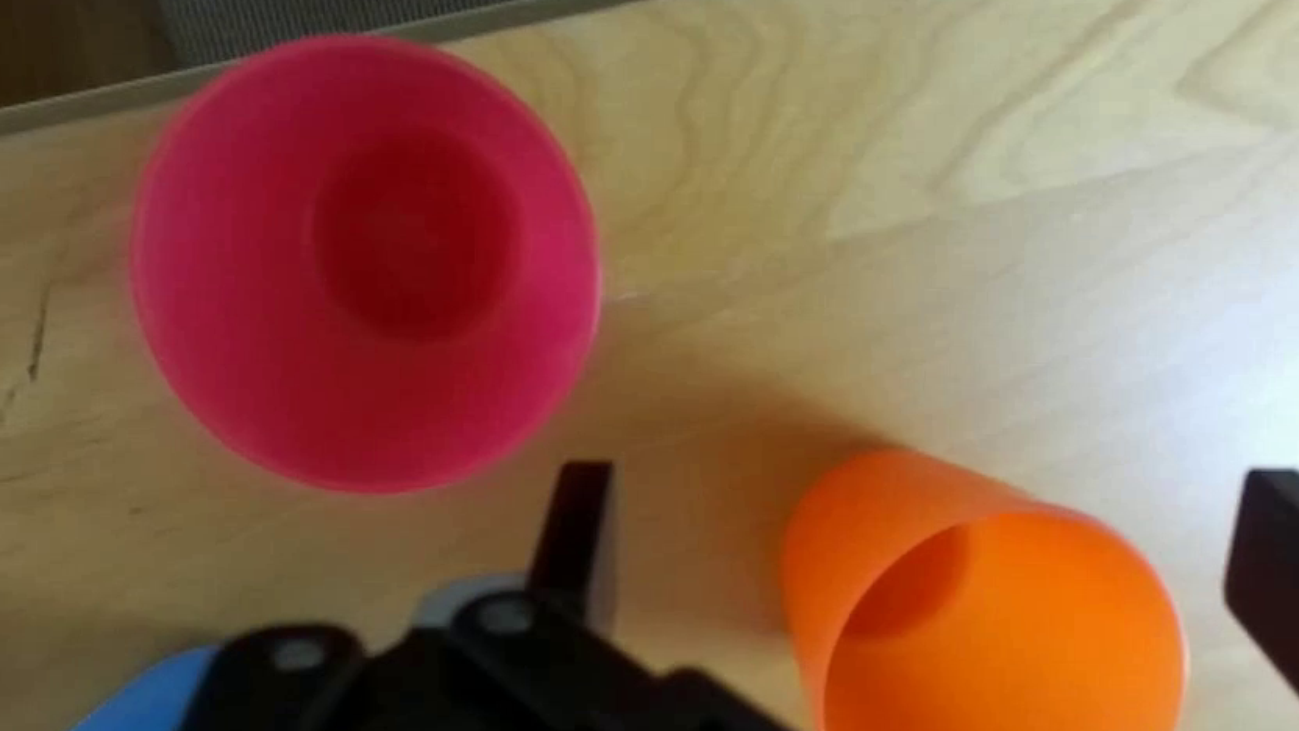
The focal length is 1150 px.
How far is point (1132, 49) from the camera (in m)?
0.29
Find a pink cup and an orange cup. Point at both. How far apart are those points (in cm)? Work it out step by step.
Pink cup: at (224, 285), depth ≈ 21.3 cm
Orange cup: at (996, 628), depth ≈ 28.9 cm
Gap in the image plane ≈ 18.2 cm
Depth gap = 28.9 − 21.3 = 7.6 cm
Distance = √(gap in the image plane² + depth gap²) = √(18.2² + 7.6²) = 19.7 cm
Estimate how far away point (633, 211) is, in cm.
27.8
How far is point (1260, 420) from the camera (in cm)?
31.3
